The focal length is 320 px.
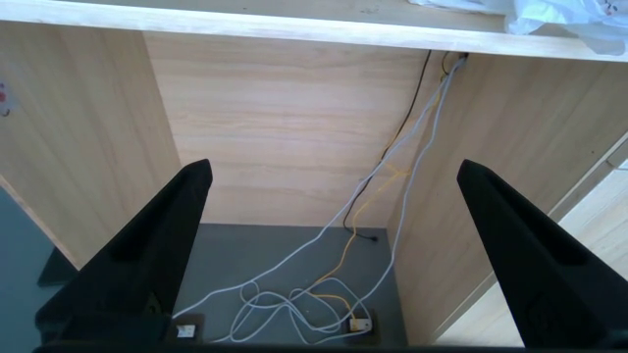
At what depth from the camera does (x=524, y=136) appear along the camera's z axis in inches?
23.28

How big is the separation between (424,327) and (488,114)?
24.38 inches

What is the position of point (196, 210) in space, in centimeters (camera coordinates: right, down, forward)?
(-3.8, 0.6, 10.8)

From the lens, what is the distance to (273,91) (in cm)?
88.5

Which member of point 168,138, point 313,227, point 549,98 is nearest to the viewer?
point 549,98

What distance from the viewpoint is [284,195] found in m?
1.19

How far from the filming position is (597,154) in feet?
1.52

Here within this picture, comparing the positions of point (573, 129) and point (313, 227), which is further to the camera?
point (313, 227)

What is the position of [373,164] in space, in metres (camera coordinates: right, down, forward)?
(0.194, -0.088, 1.080)

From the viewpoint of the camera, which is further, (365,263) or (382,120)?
(365,263)

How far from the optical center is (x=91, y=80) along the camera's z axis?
23.56 inches

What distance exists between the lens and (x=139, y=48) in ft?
2.49

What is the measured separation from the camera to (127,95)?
723 millimetres

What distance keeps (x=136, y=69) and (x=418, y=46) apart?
0.72m

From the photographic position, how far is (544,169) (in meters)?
0.55

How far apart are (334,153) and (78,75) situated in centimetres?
67.2

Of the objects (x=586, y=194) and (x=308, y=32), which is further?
(x=586, y=194)

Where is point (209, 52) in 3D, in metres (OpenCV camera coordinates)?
(-0.252, -0.340, 0.804)

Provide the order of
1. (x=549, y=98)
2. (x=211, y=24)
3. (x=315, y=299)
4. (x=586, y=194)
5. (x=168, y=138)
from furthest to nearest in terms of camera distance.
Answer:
(x=315, y=299), (x=168, y=138), (x=549, y=98), (x=586, y=194), (x=211, y=24)

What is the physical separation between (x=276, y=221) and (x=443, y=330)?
0.69 metres

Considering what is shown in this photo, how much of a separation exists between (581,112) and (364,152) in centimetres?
60.4

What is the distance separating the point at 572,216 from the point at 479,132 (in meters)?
0.26

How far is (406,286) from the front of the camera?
1.10 m
